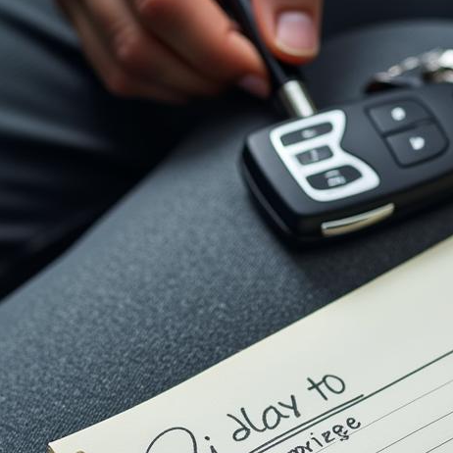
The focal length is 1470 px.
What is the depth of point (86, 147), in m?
0.478
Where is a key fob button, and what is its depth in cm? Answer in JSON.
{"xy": [397, 115], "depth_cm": 39.9}
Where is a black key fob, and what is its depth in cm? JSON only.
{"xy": [373, 160], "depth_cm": 38.9}
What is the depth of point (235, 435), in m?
0.348
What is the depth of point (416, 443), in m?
0.348
